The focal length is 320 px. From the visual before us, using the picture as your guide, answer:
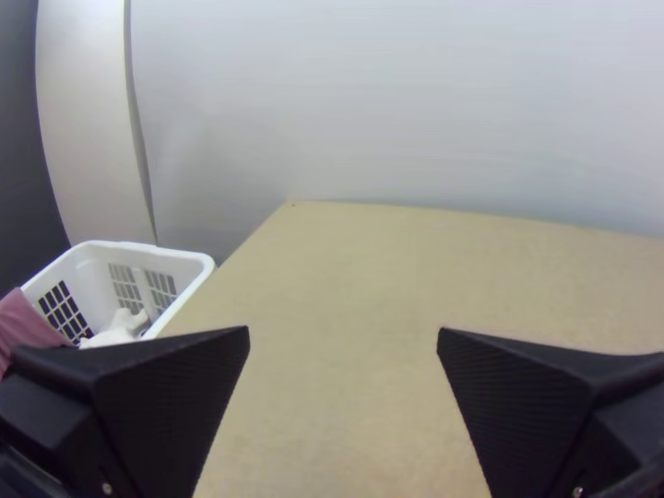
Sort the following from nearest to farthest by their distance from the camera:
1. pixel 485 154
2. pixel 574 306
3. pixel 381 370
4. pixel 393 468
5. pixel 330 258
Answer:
pixel 393 468
pixel 381 370
pixel 574 306
pixel 330 258
pixel 485 154

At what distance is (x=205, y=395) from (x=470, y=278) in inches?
14.02

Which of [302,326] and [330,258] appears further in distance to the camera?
[330,258]

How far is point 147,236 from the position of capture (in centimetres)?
78.6

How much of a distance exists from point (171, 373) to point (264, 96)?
57.5cm

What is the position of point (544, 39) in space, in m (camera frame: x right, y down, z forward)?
(0.371, -0.375, 0.375)

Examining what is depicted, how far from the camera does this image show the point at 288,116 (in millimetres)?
547

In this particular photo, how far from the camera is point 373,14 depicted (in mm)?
430

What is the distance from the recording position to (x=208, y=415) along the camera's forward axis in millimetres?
75

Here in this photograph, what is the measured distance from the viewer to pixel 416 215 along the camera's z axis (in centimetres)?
54.1

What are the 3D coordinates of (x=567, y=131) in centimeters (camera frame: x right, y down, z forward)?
(43.8, -22.4, 44.6)

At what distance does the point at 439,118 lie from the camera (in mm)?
498

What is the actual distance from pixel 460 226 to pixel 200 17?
646 millimetres

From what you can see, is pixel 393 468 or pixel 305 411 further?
pixel 305 411

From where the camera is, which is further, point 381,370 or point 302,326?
point 302,326

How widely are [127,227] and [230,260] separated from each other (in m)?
0.590

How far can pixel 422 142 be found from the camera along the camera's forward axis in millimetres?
525

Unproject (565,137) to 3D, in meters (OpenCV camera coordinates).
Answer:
(0.437, -0.213, 0.453)

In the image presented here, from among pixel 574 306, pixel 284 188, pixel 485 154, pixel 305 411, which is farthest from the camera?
pixel 284 188

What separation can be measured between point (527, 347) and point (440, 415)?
0.181 metres

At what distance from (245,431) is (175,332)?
0.149 meters

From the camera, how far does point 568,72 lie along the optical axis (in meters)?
0.391

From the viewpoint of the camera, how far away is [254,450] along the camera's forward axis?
191 mm
